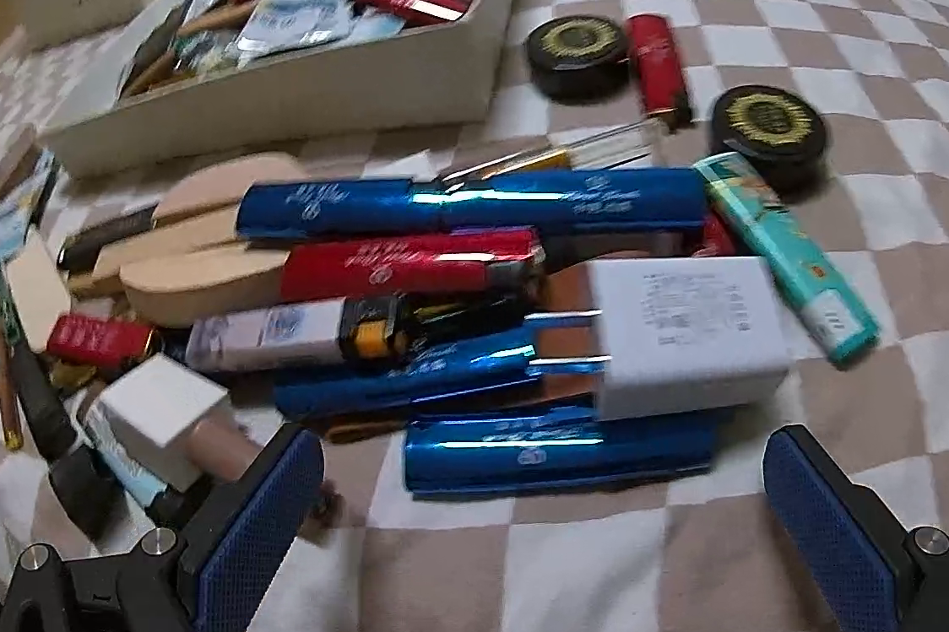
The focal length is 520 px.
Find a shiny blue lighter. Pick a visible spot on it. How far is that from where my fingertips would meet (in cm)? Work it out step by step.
Where the fingertips would meet: at (550, 424), depth ≈ 12.9 cm
Shiny blue lighter: at (562, 447), depth ≈ 12.4 cm
Forward = object depth - fingertip depth = 12.4 - 12.9 = -0.5 cm
Right of the fingertips ≈ 0.3 cm
Down from the fingertips ≈ 0.5 cm
Straight-line distance = sqrt(forward^2 + right^2 + down^2) = sqrt((-0.5)^2 + 0.3^2 + 0.5^2) = 0.8 cm
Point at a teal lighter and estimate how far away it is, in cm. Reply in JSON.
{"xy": [750, 207], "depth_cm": 15.7}
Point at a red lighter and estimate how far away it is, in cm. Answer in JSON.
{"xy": [501, 257], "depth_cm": 14.5}
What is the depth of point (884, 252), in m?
0.156
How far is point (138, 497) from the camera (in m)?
0.118
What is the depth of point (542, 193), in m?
0.159
